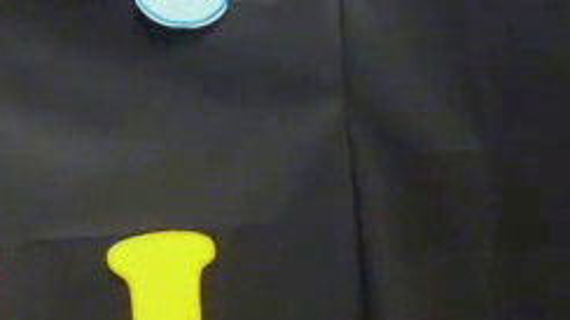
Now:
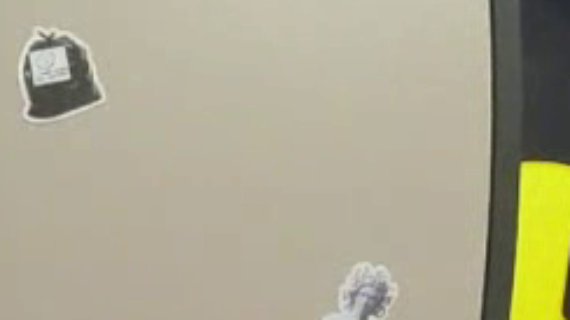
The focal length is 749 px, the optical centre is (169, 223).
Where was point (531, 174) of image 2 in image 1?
[133, 246]
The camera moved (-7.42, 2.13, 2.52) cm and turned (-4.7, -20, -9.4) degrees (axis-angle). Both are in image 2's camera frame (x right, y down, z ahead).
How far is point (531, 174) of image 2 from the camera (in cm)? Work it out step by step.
Same point in image 1: (133, 246)
Lens distortion: too large to triangulate
Depth ≈ 41.1 cm
